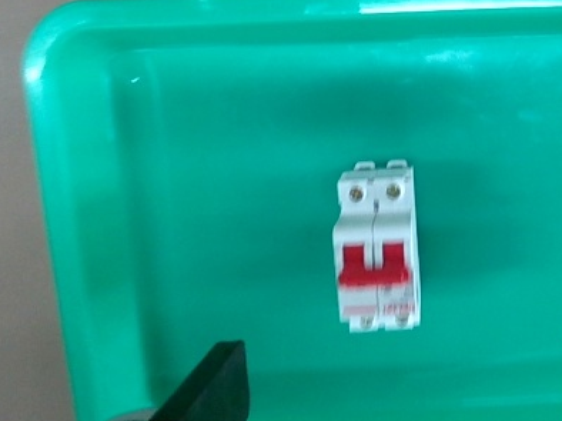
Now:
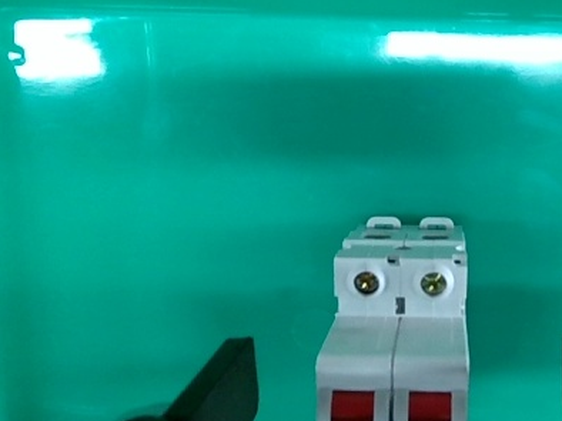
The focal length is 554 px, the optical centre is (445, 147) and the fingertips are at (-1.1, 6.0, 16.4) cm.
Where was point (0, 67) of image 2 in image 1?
[122, 89]
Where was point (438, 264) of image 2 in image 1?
[395, 181]
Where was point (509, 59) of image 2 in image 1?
[435, 63]
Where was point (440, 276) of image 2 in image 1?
[396, 187]
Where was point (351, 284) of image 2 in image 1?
[348, 195]
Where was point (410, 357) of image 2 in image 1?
[381, 226]
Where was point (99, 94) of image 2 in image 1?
[182, 104]
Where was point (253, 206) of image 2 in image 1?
[284, 162]
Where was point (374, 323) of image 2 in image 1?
[362, 214]
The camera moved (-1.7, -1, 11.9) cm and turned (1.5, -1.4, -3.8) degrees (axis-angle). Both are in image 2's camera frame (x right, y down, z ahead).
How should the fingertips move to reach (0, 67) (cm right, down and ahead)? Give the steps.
Same point in image 1: (122, 89)
Lens distortion: small
Without the rotation = (122, 89) rotated by (-1.5, 1.4, 3.8) degrees = (145, 84)
Parallax in x = 145 − 0 = 145 px
Pixels from centre = 145 − 445 = -300 px
Depth = (focal length × move right − pixels from centre × move ahead) ÷ parallax = (554 × (-1.7) − (-300) × 11.9) ÷ 145 = (-941.8 − (-3570)) ÷ 145 = 2628.2 ÷ 145 = 18.1 cm
Right of the camera ≈ -14.7 cm
Down from the camera ≈ -2.6 cm
From the fingertips = (right, down, depth) − fingertips = (-14.7, -2.6, 18.1) − (-1.1, 6.0, 16.4) = (-13.6, -8.6, 1.7) cm
Would the fingertips close on that exact spot? no
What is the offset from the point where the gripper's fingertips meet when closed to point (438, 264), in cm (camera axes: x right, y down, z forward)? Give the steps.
Same point in image 1: (395, 181)
Lens distortion: small
Without the rotation = (395, 181) rotated by (-1.5, 1.4, 3.8) degrees = (406, 193)
Parallax in y = 193 − 264 = -71 px
Pixels from centre = 193 − 147 = 46 px
Depth = (focal length × move down − pixels from centre × move ahead) ÷ parallax = (554 × (-1) − 46 × 11.9) ÷ (-71) = (-554 − 547.4) ÷ (-71) = -1101.4 ÷ (-71) = 15.5 cm
Right of the camera = (x − centre x) × depth ÷ focal length = (438 − 445) × 15.5 ÷ 554 = -0.2 cm
Down from the camera = (y − centre y) × depth ÷ focal length = (264 − 147) × 15.5 ÷ 554 = 3.3 cm
From the fingertips = (right, down, depth) − fingertips = (-0.2, 3.3, 15.5) − (-1.1, 6.0, 16.4) = (0.9, -2.7, -0.9) cm
Would the fingertips close on that exact spot? no
